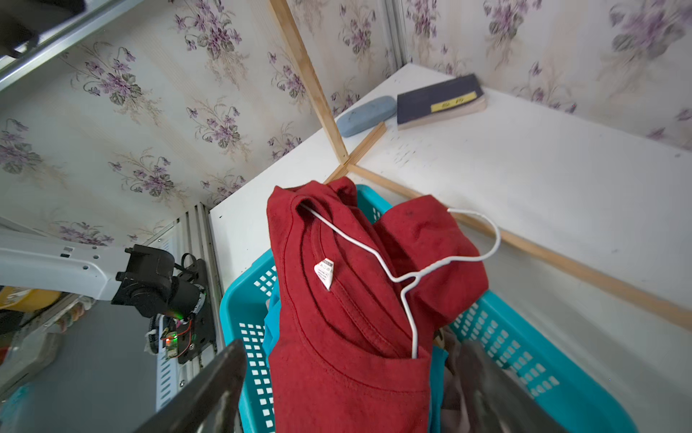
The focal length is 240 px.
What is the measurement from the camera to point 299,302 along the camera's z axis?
224 mm

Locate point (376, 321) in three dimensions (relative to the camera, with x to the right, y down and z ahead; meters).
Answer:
(0.023, 0.082, 0.201)

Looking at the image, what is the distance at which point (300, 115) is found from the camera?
725 mm

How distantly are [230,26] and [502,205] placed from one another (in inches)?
25.61

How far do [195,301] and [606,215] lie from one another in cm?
67.5

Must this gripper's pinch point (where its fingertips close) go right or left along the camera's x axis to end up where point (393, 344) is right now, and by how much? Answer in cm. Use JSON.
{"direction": "right", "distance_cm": 3.5}

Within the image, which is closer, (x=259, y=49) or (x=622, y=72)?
(x=622, y=72)

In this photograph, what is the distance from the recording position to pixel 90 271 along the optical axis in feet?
1.115

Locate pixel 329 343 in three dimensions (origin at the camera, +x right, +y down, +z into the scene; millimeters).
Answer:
(-15, 92, 186)

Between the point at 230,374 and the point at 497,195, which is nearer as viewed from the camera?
the point at 230,374

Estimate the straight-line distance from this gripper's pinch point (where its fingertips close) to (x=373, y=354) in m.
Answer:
0.104

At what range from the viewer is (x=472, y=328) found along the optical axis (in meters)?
0.266

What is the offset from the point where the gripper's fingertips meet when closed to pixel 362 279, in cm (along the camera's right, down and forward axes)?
(1.2, 0.5, 12.9)

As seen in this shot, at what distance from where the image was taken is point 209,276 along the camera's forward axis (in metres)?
0.519

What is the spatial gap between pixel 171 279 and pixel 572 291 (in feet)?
1.952

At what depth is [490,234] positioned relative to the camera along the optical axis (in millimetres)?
363

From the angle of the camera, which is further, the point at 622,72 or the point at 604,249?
the point at 622,72

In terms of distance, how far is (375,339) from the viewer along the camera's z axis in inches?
7.55

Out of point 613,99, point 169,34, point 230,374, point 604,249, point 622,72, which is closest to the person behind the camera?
point 230,374

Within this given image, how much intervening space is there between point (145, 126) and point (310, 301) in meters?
0.610

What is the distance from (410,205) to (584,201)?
265 mm

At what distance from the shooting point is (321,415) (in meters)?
0.168

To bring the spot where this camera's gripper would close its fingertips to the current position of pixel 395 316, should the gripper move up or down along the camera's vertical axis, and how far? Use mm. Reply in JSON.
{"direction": "down", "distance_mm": 30}

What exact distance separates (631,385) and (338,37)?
80.0cm

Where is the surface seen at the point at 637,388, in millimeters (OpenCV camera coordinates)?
(284, 159, 238)

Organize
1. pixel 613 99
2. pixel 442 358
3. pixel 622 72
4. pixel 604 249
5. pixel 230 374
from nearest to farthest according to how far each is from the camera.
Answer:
pixel 230 374, pixel 442 358, pixel 604 249, pixel 622 72, pixel 613 99

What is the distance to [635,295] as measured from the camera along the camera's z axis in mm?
271
